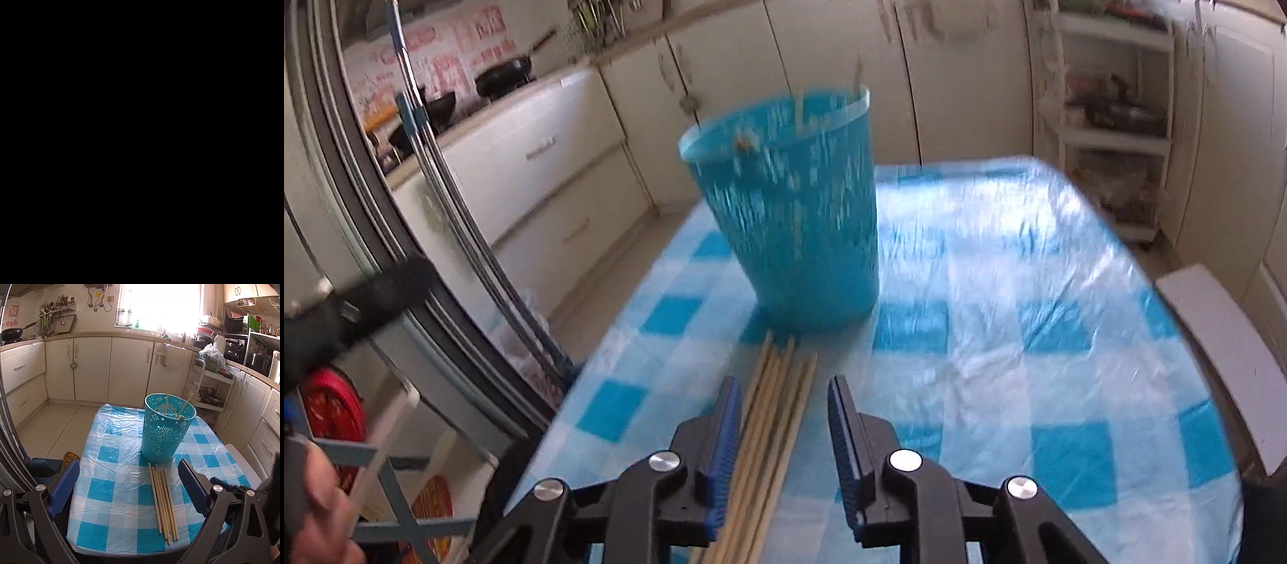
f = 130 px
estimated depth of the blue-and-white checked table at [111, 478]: 0.30 m
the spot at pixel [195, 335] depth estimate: 1.35 m
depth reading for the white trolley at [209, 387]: 1.11 m
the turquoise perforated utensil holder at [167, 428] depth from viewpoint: 0.28 m
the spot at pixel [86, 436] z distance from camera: 1.00 m
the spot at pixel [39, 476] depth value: 0.50 m
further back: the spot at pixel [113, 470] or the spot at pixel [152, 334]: the spot at pixel [152, 334]
